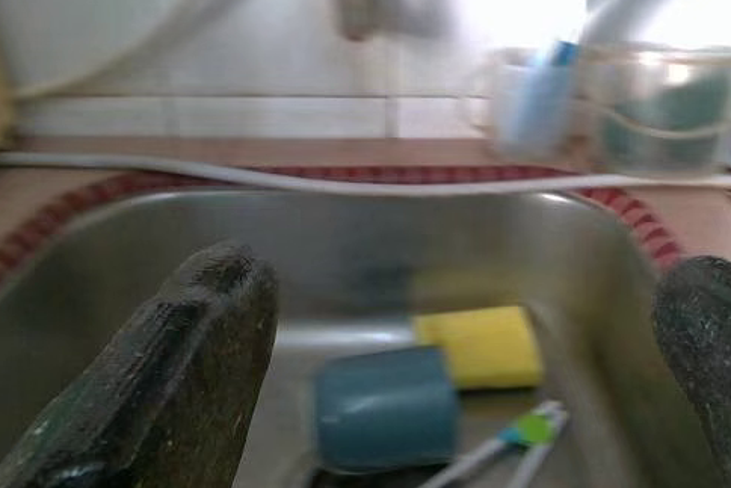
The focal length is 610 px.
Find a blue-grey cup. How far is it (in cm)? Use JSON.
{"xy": [385, 407], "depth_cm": 38.0}
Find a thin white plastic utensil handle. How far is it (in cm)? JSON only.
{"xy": [536, 454], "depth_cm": 42.4}
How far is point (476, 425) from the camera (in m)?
0.45
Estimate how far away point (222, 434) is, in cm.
7.8
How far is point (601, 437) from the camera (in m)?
0.42
